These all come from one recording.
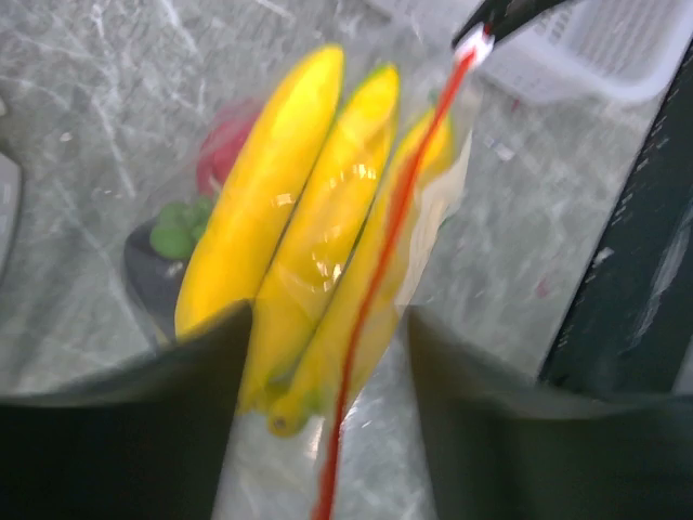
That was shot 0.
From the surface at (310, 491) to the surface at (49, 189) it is 306mm.
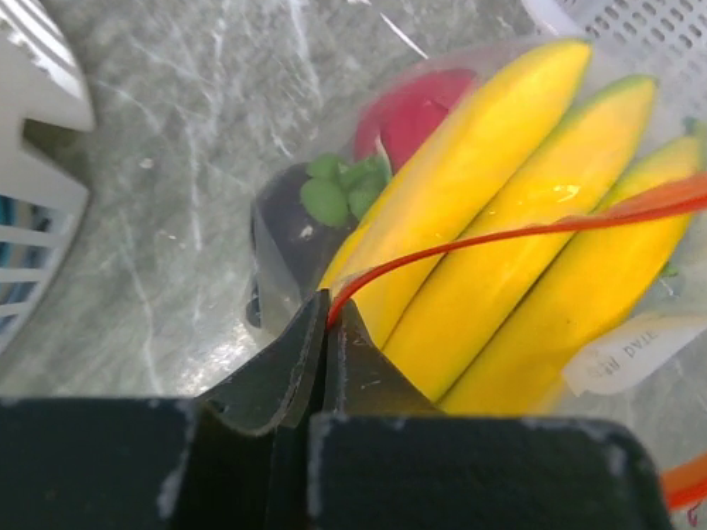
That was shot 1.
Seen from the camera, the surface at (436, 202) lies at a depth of 194mm.
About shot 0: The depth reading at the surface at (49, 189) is 314mm.
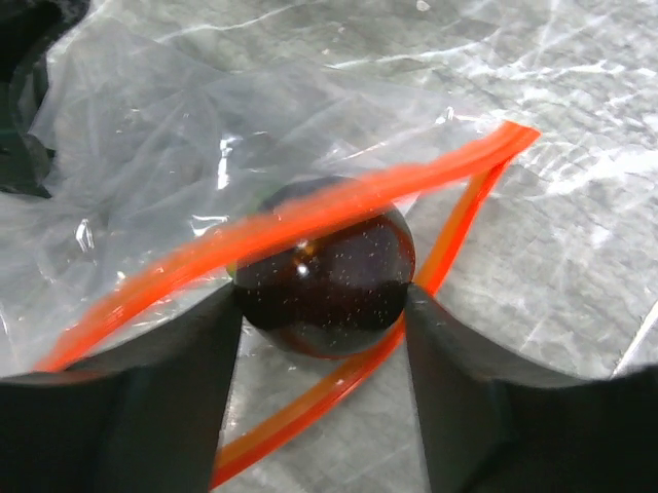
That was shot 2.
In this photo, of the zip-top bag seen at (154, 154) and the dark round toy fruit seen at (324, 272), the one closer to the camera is the dark round toy fruit.
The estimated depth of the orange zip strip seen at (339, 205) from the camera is 132mm.
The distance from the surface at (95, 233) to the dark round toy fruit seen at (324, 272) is 127mm.
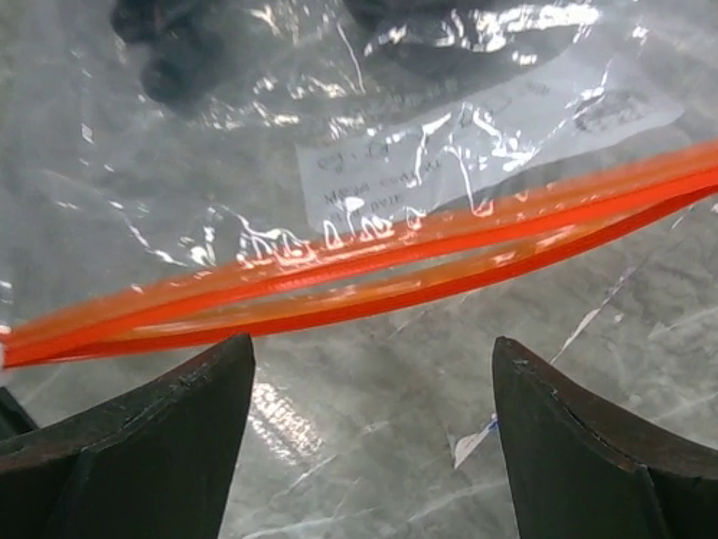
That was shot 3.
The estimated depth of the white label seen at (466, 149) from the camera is 237mm.
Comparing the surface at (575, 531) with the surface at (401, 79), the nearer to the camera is the surface at (575, 531).
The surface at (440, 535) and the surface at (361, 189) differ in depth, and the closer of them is the surface at (440, 535).
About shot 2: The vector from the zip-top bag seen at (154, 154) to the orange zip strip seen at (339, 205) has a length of 116mm.
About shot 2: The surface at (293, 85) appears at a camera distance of 205mm.
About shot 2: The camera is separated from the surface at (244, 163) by 195mm.
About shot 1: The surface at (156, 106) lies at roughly 357mm from the camera.
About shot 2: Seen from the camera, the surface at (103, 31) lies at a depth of 215mm.
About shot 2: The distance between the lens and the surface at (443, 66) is 206mm.
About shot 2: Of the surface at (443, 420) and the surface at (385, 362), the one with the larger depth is the surface at (385, 362).
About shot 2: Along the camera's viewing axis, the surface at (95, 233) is 188mm out.
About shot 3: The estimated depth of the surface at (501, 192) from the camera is 231mm.
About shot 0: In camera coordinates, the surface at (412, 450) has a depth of 347mm.
